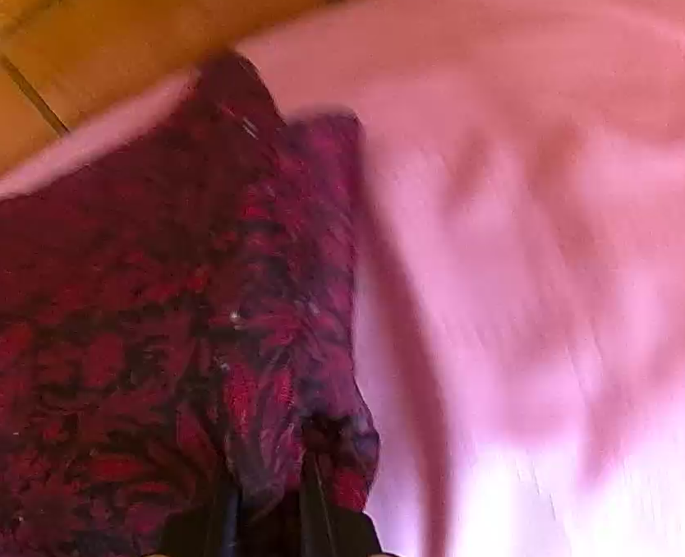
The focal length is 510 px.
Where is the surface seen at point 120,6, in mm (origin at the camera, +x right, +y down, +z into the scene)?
(-236, -323, 485)

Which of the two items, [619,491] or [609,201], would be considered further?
[609,201]

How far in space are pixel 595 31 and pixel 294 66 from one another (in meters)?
0.251

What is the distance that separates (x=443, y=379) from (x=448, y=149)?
5.36 inches

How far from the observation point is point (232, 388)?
130 mm

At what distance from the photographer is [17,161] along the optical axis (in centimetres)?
58.4

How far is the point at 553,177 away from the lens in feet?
0.779

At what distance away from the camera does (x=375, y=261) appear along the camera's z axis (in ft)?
0.771

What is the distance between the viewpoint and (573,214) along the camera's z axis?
0.722 feet

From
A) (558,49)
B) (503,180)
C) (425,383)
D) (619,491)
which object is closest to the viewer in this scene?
(619,491)

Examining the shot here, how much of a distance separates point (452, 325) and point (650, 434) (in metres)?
0.091

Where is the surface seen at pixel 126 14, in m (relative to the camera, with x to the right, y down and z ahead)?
(-0.232, -0.316, 0.495)

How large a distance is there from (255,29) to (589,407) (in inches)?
21.58

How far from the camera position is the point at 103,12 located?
0.484 m

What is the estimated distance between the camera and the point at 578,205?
222 millimetres

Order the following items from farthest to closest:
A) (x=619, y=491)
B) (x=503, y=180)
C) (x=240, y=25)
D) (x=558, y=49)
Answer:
1. (x=240, y=25)
2. (x=558, y=49)
3. (x=503, y=180)
4. (x=619, y=491)

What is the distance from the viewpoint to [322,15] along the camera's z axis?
19.54 inches

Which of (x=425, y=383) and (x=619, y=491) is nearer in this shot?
(x=619, y=491)

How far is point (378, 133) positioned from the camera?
296 mm

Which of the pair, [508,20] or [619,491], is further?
[508,20]

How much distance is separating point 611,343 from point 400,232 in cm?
11.0

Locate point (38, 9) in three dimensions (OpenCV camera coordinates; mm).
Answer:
(-329, -329, 451)

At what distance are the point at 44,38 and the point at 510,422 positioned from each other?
61.2cm
